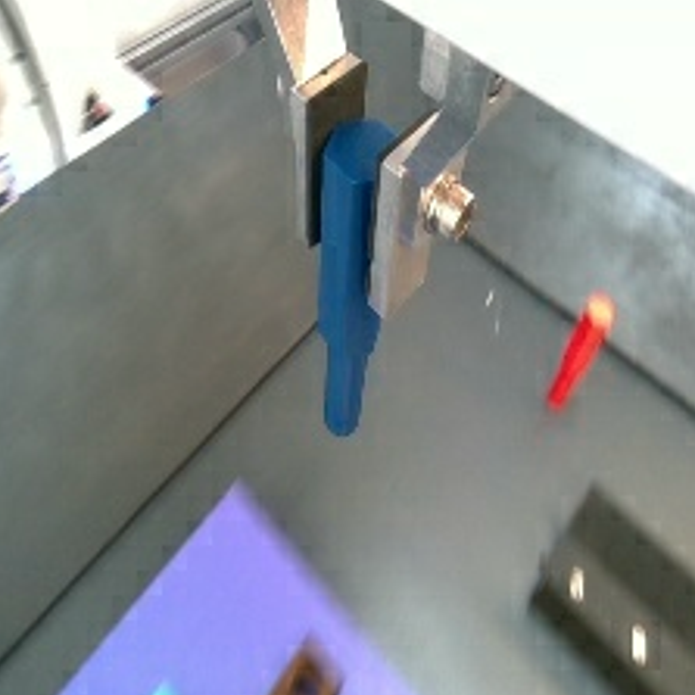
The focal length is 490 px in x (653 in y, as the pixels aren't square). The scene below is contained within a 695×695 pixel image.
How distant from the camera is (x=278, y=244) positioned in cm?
48.5

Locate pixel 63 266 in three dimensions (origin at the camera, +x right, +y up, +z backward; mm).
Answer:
(-220, 47, -367)

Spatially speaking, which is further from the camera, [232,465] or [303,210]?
[232,465]

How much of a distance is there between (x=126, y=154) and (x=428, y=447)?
1.069ft

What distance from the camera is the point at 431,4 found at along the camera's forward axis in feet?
0.252

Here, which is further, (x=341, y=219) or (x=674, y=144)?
(x=341, y=219)

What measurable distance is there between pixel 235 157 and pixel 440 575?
1.091 ft

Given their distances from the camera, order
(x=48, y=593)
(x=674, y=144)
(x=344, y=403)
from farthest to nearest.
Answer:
(x=48, y=593), (x=344, y=403), (x=674, y=144)

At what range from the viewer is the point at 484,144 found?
0.575m

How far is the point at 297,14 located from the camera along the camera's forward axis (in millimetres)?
124

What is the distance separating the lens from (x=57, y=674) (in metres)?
0.350

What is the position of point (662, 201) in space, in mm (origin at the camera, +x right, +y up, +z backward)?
(315, 110, -498)

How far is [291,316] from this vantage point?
495 mm

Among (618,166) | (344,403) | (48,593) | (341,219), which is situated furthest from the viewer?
(618,166)

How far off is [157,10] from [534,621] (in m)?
0.868

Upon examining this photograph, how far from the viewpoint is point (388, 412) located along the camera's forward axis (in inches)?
18.61

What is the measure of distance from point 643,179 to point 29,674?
64.0 centimetres

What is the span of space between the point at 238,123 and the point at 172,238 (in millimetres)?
106

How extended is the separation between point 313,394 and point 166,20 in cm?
64.7

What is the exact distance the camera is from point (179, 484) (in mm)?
426

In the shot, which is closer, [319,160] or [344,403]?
[319,160]

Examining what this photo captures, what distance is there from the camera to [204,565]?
341 mm

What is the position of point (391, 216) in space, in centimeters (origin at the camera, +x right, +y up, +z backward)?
(1.1, 2.4, -12.0)
